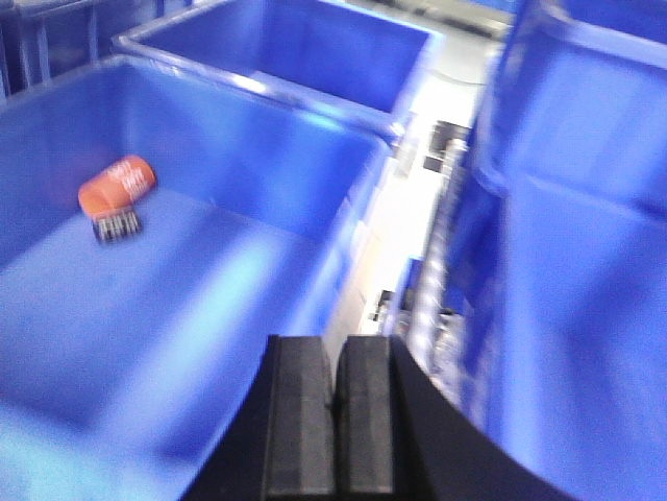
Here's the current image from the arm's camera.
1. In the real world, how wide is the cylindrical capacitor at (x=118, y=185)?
0.045 metres
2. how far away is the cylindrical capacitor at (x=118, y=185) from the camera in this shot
0.578 metres
